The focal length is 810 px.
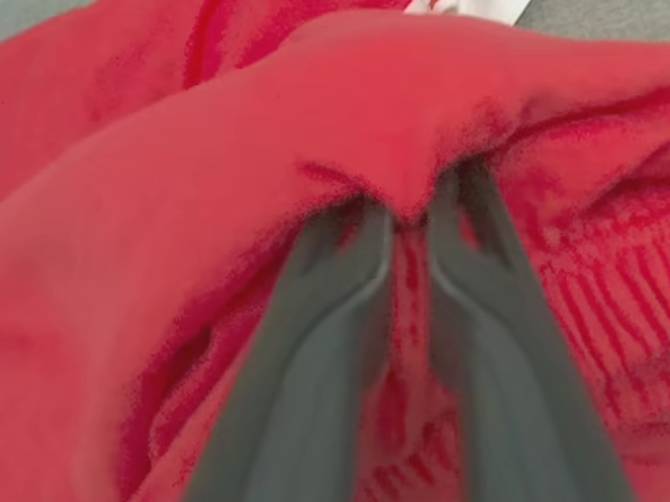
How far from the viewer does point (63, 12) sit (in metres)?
0.364

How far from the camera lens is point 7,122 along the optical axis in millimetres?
334

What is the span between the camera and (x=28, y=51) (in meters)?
0.333

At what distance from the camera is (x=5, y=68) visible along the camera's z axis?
0.337 metres

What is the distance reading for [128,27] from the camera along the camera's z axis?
316mm
